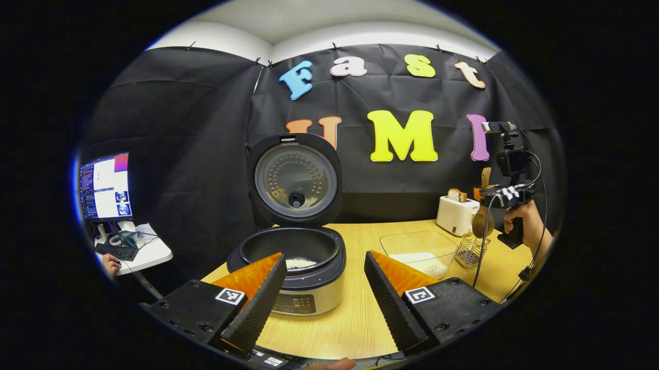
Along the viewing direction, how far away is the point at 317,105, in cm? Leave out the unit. 81.9
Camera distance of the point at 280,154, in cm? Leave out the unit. 32.7
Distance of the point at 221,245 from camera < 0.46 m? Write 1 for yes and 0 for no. 0
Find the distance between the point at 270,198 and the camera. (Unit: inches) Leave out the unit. 14.4
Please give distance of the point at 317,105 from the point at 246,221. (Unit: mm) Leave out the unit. 896
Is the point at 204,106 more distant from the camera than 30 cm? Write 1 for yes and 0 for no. 1
